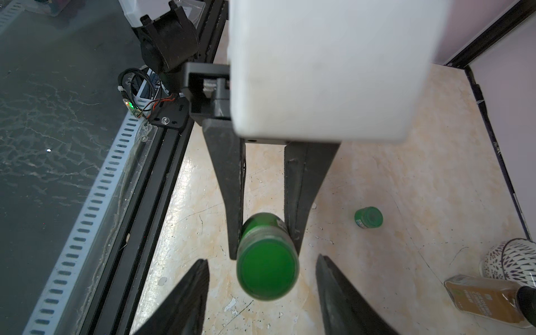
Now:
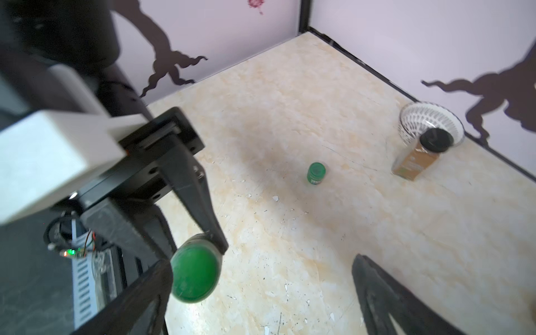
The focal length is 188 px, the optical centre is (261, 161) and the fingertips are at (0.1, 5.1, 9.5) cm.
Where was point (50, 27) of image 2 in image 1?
out of view
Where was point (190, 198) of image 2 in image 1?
[309, 186]
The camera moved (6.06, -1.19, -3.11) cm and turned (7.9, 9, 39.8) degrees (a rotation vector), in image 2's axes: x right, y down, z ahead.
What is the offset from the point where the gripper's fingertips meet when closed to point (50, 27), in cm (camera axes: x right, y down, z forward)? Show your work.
In image 1: out of view, so can't triangulate
Depth: about 11.3 cm
Right of the camera: about -12.7 cm
Down from the camera: about -7.5 cm
From the fingertips = (right, down, depth) - fingertips = (-12.7, -7.5, 11.3) - (0.1, 5.1, 9.5) = (-12.8, -12.6, 1.8) cm
Between the fingers? no
